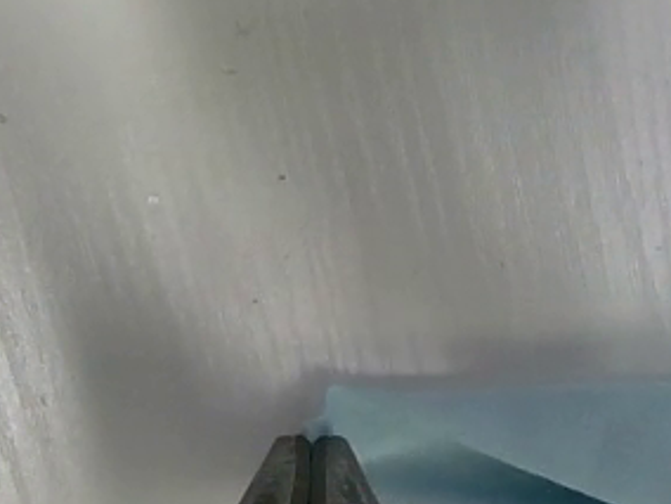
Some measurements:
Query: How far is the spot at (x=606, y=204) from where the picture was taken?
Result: 15.8 cm
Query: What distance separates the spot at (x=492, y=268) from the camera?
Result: 15.5 cm
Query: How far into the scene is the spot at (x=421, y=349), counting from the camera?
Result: 15.3 cm
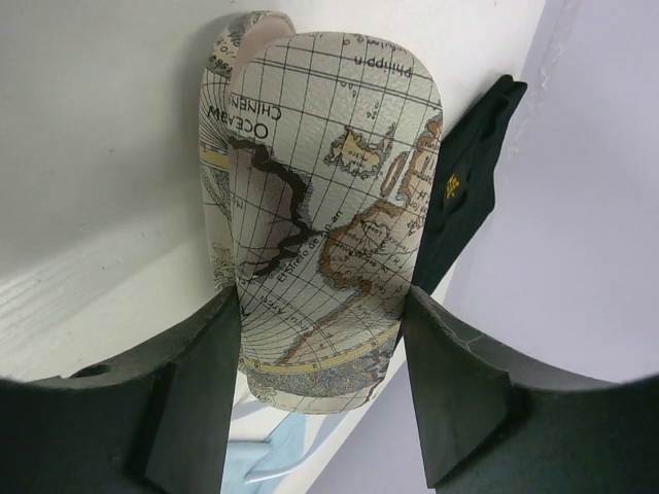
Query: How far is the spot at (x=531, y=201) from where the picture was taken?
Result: 56.9 cm
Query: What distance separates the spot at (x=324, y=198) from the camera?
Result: 10.9 cm
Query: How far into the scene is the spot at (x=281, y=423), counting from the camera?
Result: 35.6 cm
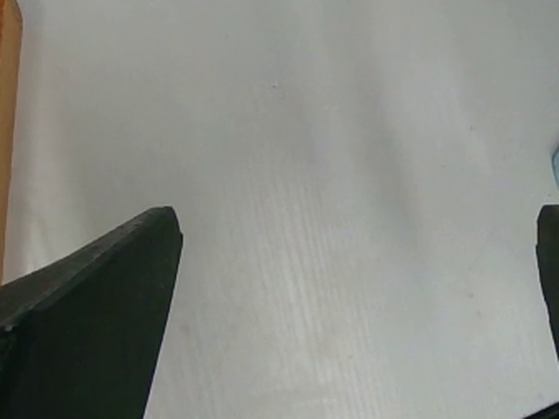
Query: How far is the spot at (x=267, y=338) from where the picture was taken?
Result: 29.4 cm
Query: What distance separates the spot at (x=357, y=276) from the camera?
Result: 30.6 cm
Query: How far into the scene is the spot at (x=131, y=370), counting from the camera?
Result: 12.6 cm
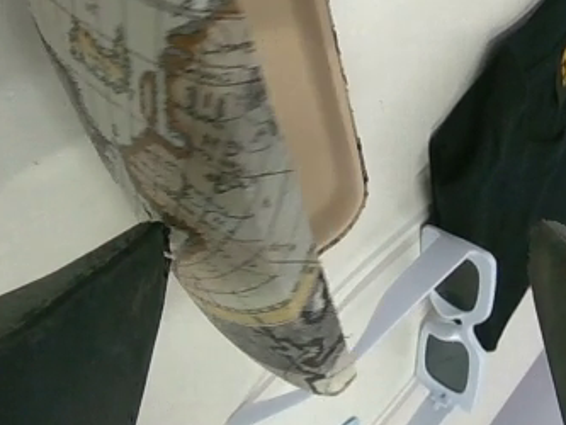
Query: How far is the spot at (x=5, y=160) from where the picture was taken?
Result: 16.9 cm
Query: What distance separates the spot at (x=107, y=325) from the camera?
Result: 11.8 cm
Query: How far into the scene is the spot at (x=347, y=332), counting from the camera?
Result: 34.8 cm
